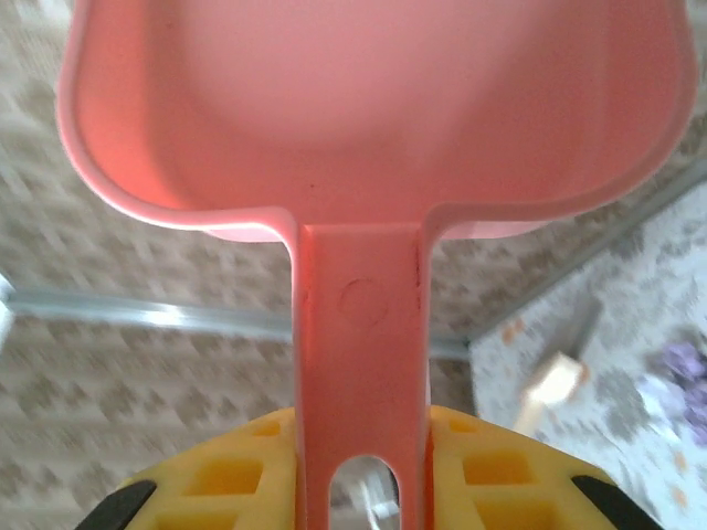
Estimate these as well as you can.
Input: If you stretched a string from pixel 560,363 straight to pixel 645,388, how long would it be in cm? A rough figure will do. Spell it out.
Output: Eighteen centimetres
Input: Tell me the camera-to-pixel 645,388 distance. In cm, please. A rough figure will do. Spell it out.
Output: Forty-seven centimetres
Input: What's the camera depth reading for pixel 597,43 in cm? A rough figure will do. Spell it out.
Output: Eleven centimetres
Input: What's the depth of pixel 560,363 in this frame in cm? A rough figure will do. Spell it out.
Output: Thirty-seven centimetres
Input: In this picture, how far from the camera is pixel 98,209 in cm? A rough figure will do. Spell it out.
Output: Sixty-one centimetres
